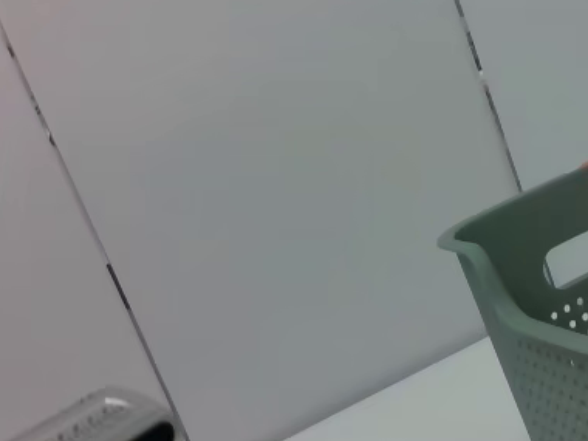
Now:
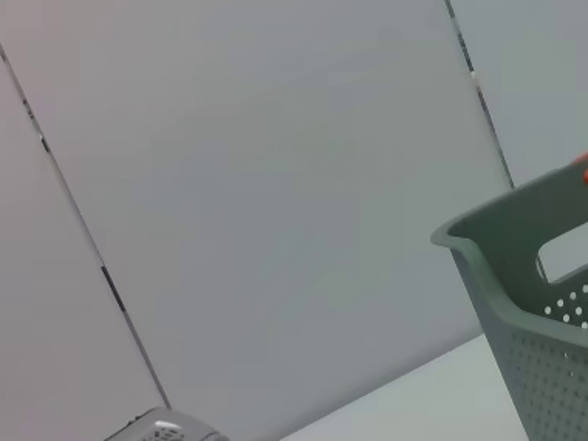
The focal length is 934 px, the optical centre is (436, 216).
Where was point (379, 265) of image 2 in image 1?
[385, 266]
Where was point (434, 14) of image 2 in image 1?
[443, 15]
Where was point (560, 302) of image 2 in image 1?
[567, 308]
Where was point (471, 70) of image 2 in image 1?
[479, 69]
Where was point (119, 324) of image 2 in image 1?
[124, 322]
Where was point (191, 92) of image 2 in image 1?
[198, 90]
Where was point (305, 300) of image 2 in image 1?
[310, 301]
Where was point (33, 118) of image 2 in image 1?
[40, 114]
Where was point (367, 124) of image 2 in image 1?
[375, 124]
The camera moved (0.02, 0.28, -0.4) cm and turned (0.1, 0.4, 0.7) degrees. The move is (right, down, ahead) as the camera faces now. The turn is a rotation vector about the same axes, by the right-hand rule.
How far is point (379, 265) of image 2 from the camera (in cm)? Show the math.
Same point in image 1: (385, 266)
Lens distortion: small
Corrected for the turn = (385, 266) rotated by (-0.1, -0.4, -0.7) degrees = (379, 268)
Parallax in y = 268 - 265 = 3 px, too small to triangulate
Depth by eye: about 90.5 cm
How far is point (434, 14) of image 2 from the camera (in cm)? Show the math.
Same point in image 1: (443, 15)
Lens distortion: small
Corrected for the turn = (443, 15) rotated by (-0.1, -0.4, -0.7) degrees = (434, 17)
Parallax in y = 17 - 14 = 3 px, too small to triangulate
Depth by eye: about 90.2 cm
